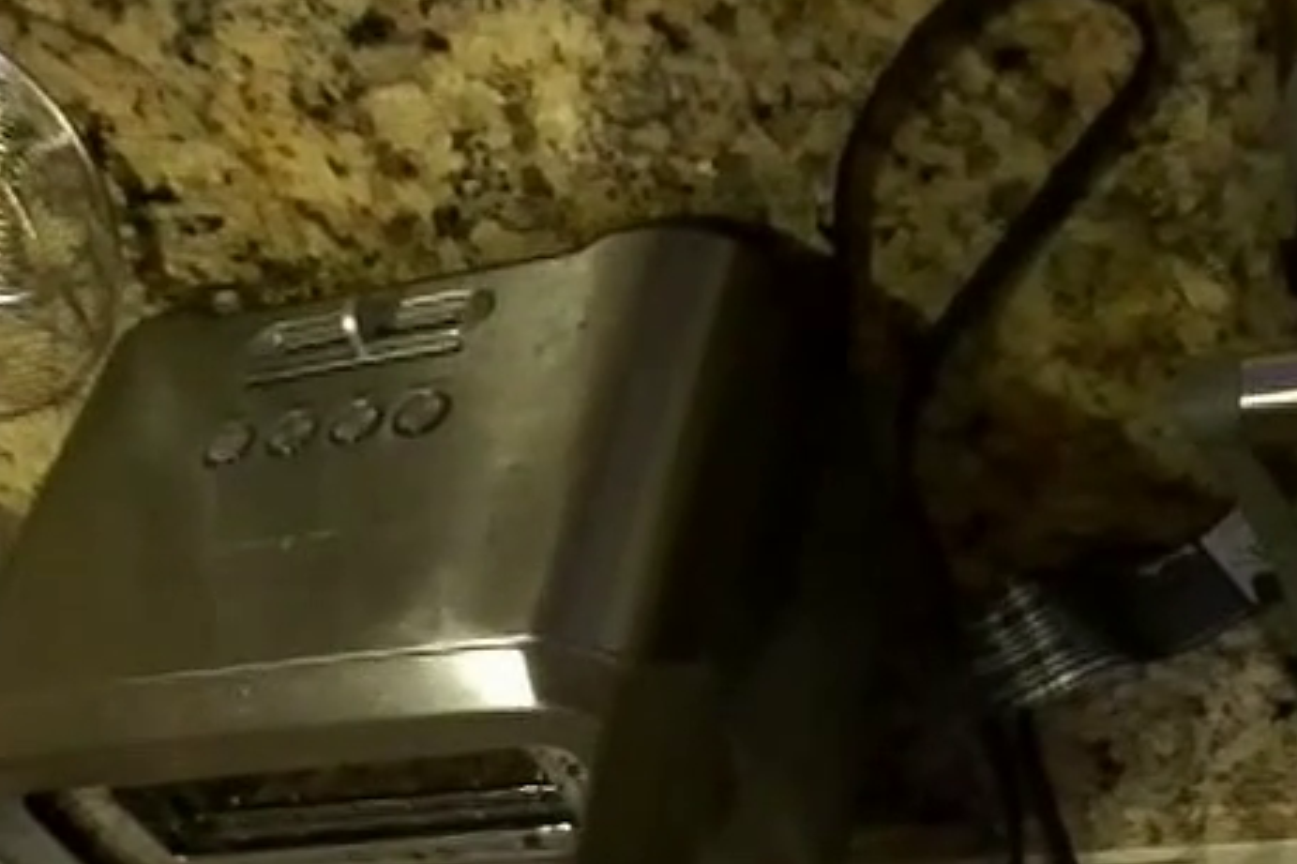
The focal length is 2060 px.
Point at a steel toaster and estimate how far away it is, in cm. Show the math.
Location: (459, 496)
Endpoints: (2, 578), (887, 616)
Size in pixels = sqrt((887 - 2)^2 + (616 - 578)^2) = 886 px
Actual size ≈ 29.3 cm
Distance = focal length * actual size / size in pixels = 2060 * 29.3 / 886 = 68.1 cm
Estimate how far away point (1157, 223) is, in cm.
67.2
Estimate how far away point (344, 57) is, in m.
0.661
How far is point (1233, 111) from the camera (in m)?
0.637
